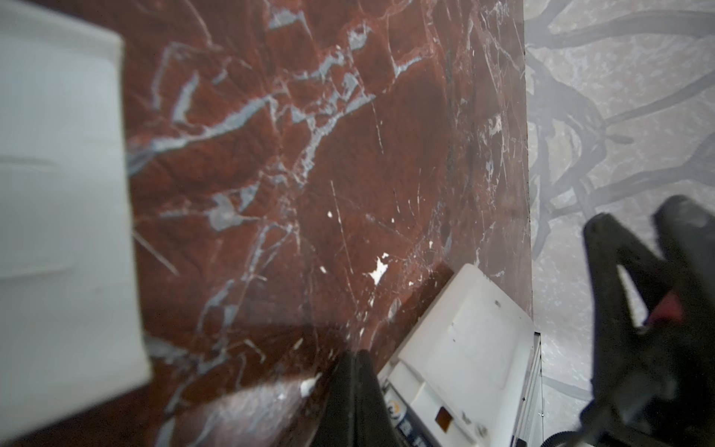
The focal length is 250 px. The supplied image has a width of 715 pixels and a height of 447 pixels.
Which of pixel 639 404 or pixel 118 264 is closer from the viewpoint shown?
pixel 118 264

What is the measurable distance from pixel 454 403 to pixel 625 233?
3.92 inches

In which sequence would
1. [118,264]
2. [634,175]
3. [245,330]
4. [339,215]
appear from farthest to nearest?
[634,175] > [339,215] > [245,330] > [118,264]

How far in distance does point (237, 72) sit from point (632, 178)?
0.54 meters

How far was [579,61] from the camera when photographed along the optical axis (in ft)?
1.24

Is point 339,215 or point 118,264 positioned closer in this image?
point 118,264

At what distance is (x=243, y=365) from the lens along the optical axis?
0.226 feet

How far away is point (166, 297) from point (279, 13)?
80 mm

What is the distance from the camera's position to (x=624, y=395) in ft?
0.33

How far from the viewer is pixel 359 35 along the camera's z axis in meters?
0.10

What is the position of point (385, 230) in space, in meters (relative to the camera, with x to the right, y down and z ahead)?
(0.014, 0.004, 0.117)

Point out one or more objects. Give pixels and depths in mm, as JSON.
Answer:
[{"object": "remote", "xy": [464, 344], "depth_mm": 123}]

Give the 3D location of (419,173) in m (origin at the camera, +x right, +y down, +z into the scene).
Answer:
(0.036, -0.026, 0.141)

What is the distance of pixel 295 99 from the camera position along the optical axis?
8.1cm

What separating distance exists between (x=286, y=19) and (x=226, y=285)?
77mm

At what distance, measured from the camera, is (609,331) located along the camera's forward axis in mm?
105

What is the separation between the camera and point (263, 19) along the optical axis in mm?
73

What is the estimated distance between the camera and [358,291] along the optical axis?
0.340 ft
